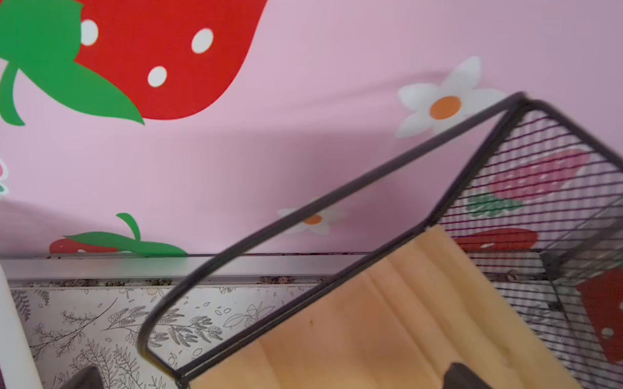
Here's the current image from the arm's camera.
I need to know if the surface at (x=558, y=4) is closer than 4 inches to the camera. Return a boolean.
False

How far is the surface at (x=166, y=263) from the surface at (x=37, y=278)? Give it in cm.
Roughly 13.5 centimetres

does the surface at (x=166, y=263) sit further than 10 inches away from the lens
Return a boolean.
True

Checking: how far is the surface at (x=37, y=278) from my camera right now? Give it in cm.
Roughly 33.4 centimetres

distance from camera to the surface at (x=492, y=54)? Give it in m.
Roughly 0.199 metres

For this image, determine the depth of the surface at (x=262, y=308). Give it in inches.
Roughly 13.1 inches

